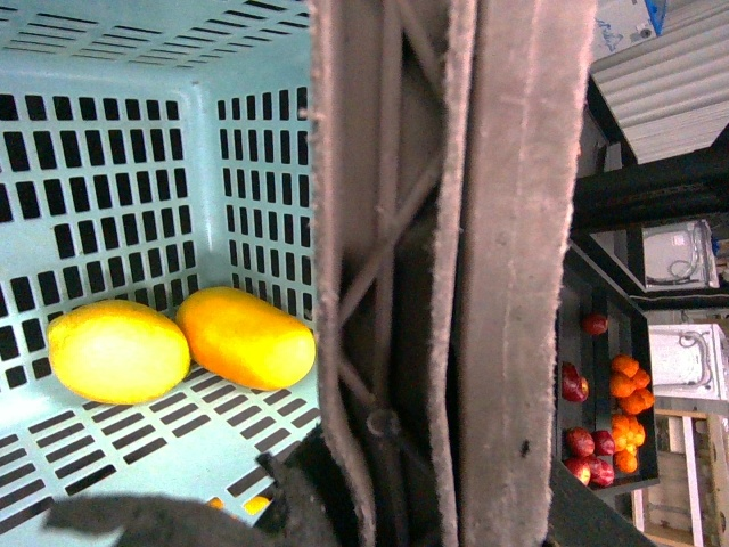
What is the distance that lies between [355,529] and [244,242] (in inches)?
11.10

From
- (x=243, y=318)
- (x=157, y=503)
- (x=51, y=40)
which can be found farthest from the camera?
(x=243, y=318)

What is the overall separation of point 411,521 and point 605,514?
35 mm

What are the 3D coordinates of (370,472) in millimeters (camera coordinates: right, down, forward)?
(1, 33, 77)

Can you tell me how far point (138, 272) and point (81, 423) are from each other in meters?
0.101

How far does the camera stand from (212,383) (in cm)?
30.4

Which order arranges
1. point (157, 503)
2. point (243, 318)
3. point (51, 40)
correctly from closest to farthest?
point (157, 503) → point (51, 40) → point (243, 318)

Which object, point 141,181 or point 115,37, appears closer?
point 115,37

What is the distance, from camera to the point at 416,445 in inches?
3.00

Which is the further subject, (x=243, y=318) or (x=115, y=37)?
(x=243, y=318)

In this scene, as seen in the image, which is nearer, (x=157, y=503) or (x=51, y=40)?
(x=157, y=503)

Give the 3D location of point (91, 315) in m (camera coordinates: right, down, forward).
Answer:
(-0.158, 0.020, 0.261)

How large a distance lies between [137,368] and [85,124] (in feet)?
0.489

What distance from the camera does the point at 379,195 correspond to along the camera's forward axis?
0.074 metres

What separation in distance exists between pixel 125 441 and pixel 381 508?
0.236 meters

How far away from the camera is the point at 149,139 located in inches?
11.87

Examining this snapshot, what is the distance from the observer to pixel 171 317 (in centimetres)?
33.6

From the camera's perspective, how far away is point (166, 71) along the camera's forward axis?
288 millimetres

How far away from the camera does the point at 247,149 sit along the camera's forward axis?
306 mm

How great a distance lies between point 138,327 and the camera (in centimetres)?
26.9

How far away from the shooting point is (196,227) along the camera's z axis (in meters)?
0.339

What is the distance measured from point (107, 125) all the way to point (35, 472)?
0.202 meters

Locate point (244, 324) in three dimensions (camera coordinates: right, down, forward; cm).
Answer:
(-7.9, 2.9, 29.8)
